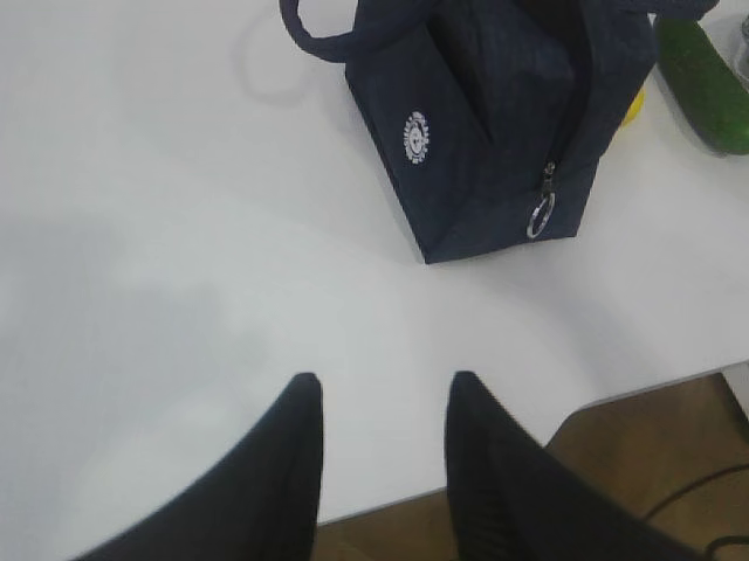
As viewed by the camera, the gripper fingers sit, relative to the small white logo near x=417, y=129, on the left.
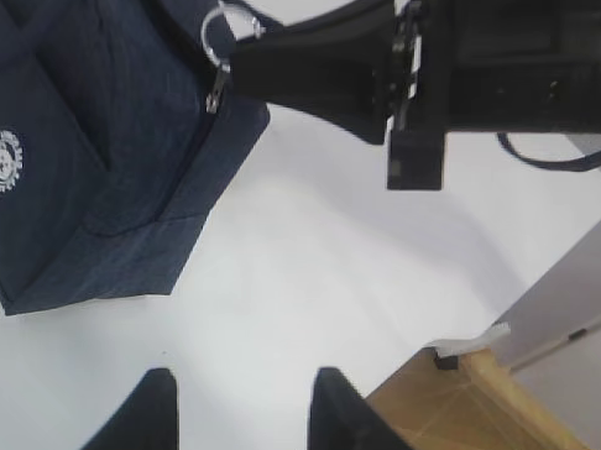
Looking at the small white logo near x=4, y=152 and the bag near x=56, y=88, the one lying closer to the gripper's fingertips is the bag.
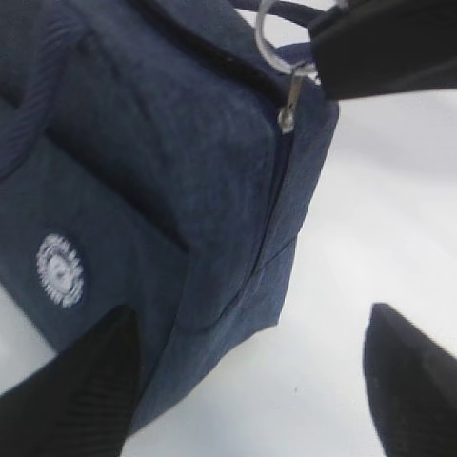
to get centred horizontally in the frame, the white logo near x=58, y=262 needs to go right.
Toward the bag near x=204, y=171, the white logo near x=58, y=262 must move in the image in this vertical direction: up.
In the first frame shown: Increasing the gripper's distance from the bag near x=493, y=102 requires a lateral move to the left.
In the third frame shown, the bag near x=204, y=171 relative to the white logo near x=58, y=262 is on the right.
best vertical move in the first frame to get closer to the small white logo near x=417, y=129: up
